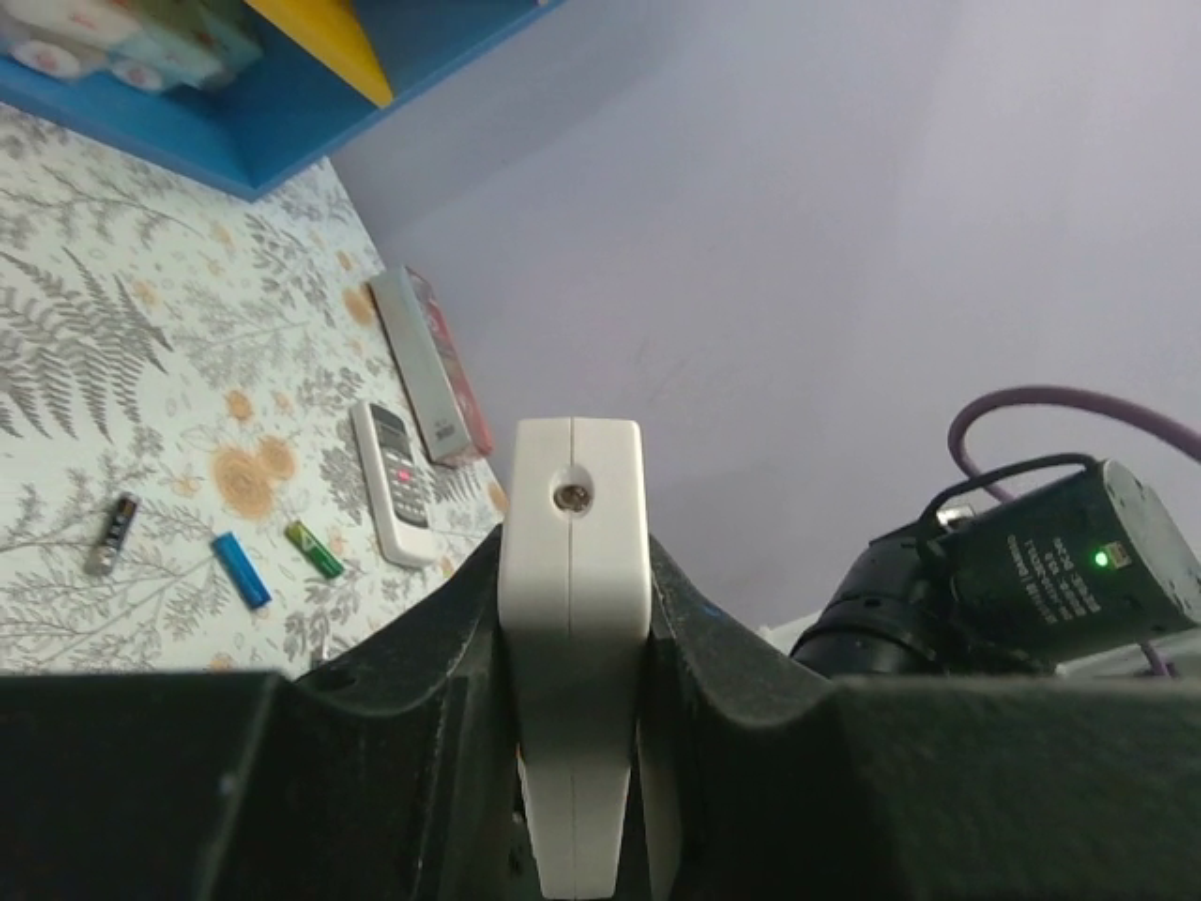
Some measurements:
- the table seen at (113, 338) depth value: 0.379 m
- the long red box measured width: 0.060 m
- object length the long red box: 0.197 m
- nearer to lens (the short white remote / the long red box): the short white remote
